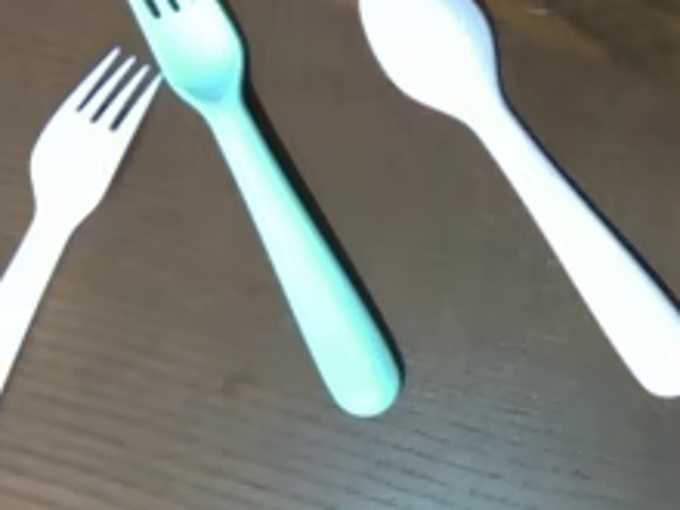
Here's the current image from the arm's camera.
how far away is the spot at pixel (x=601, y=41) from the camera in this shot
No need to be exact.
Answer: Approximately 302 mm.
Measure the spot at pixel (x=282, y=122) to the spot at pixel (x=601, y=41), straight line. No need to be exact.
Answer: Estimated: 101 mm.
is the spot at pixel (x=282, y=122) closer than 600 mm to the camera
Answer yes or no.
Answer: Yes.
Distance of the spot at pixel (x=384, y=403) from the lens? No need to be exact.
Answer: It's roughly 311 mm from the lens.
